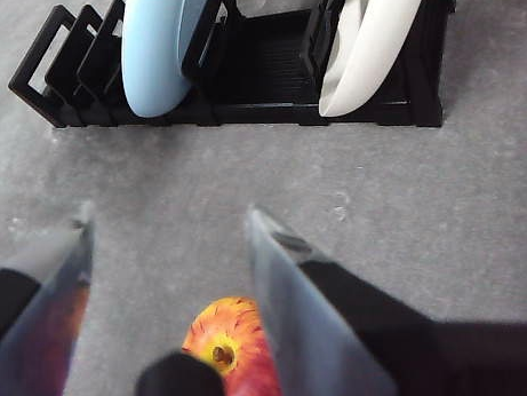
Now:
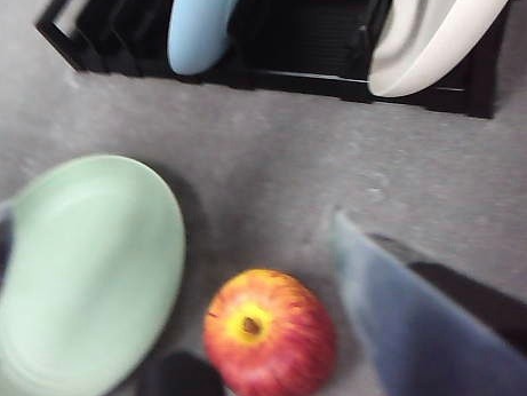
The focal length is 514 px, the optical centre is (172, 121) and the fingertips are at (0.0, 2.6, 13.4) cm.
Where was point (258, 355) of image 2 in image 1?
[230, 383]
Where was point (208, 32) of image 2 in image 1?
[161, 75]
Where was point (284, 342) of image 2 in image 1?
[252, 368]
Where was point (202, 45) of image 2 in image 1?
[159, 88]
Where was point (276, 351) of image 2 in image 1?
[245, 378]
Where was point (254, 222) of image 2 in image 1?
[229, 254]
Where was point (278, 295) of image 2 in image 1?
[243, 321]
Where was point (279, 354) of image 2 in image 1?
[248, 380]
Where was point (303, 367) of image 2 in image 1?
[272, 390]
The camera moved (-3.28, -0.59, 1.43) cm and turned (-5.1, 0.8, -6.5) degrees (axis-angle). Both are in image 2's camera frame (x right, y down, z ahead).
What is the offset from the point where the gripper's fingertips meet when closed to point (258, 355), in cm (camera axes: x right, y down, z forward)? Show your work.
Same point in image 1: (230, 383)
Lens distortion: small
Without the rotation = (230, 383) rotated by (5.1, -0.8, 6.5) degrees = (194, 332)
Parallax in x = 194 - 258 = -64 px
Pixels from centre = 194 - 172 = 22 px
Depth = (focal length × move right - pixels from centre × move ahead) / parallax = (514 × (-3.28) - 22 × 1.43) / (-64) = (-1685.92 - 31.46) / (-64) = -1717.38 / (-64) = 26.8 cm
Right of the camera = (x - centre x) × depth / focal length = (258 - 172) × 26.8 / 514 = 4.5 cm
Down from the camera = (y - centre y) × depth / focal length = (355 - 121) × 26.8 / 514 = 12.2 cm
Offset = (right, down, depth) - fingertips = (4.5, 12.2, 26.8) - (0.0, 2.6, 13.4) = (4.5, 9.6, 13.4) cm
Is that point where the fingertips would close? no
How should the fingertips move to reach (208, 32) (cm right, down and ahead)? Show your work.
Same point in image 1: (161, 75)
Lens distortion: small
Without the rotation = (161, 75) rotated by (5.1, -0.8, 6.5) degrees = (162, 27)
Parallax in x = 162 - 208 = -46 px
Pixels from centre = 162 - 172 = -10 px
Depth = (focal length × move right - pixels from centre × move ahead) / parallax = (514 × (-3.28) - (-10) × 1.43) / (-46) = (-1685.92 - (-14.3)) / (-46) = -1671.62 / (-46) = 36.3 cm
Right of the camera = (x - centre x) × depth / focal length = (208 - 172) × 36.3 / 514 = 2.5 cm
Down from the camera = (y - centre y) × depth / focal length = (32 - 121) × 36.3 / 514 = -6.3 cm
Offset = (right, down, depth) - fingertips = (2.5, -6.3, 36.3) - (0.0, 2.6, 13.4) = (2.5, -8.9, 22.9) cm
Is that point where the fingertips would close? no
